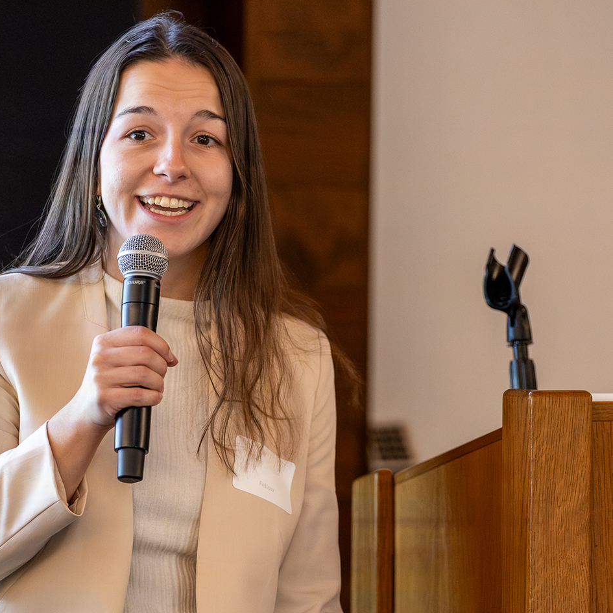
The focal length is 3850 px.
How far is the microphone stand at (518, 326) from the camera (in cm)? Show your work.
Endpoints: (513, 245), (522, 389)
Physical size ≈ 15.4 cm
Size in the image = √((522 - 513)² + (389 - 245)²) = 144 px
Distance = focal length × physical size / size in the image = 3850 × 15.4 / 144 = 411.7 cm
